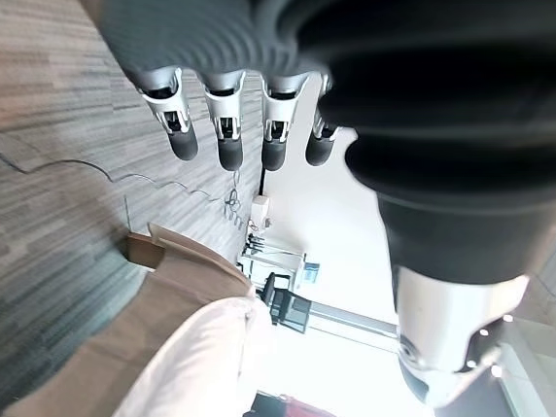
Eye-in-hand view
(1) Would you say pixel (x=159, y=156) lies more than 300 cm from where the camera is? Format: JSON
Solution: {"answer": false}
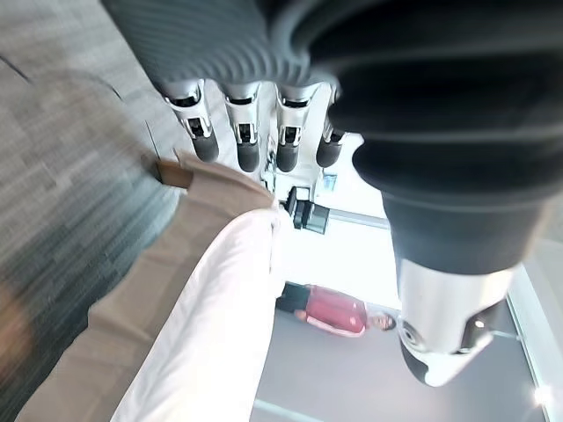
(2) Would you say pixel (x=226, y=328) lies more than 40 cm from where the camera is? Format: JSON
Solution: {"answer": true}
